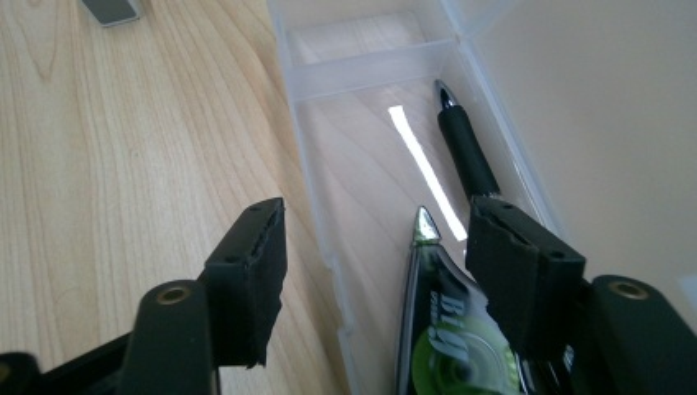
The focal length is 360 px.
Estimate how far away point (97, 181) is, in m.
0.14
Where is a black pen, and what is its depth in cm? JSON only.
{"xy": [477, 178], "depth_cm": 12.8}
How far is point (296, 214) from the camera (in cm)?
13.6
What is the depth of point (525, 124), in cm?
15.1
